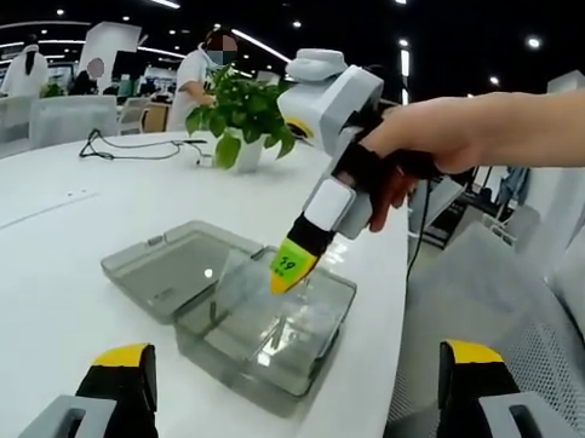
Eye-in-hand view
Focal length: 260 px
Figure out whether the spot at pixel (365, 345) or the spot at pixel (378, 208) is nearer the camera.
The spot at pixel (378, 208) is in front.

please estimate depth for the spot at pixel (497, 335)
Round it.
The spot at pixel (497, 335) sits about 17 cm away.

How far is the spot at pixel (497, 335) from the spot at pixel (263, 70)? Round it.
They're about 602 cm apart.

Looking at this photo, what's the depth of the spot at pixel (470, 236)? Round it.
Looks like 32 cm.

